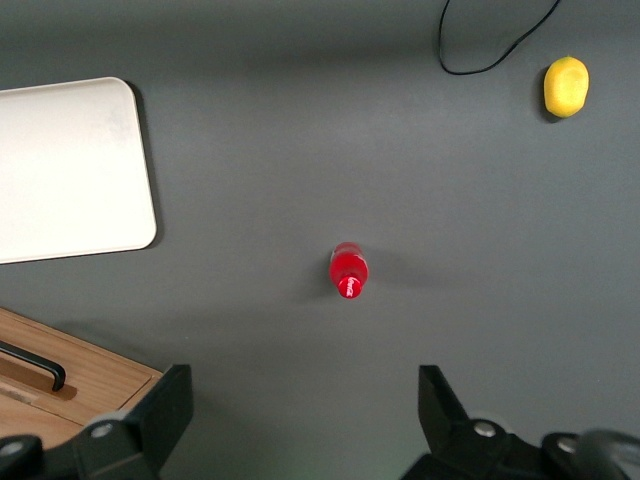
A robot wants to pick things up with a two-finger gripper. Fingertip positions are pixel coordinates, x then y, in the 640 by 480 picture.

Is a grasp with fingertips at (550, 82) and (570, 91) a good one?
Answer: No

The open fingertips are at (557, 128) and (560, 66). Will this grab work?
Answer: No

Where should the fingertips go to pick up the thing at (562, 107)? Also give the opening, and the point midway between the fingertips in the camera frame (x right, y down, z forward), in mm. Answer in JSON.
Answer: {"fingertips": [[529, 95], [588, 100]], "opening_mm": 89, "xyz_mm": [350, -213, 571]}

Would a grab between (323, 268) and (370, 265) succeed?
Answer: No

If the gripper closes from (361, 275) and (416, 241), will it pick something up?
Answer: No

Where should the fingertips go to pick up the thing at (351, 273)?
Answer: [[325, 280], [372, 272]]

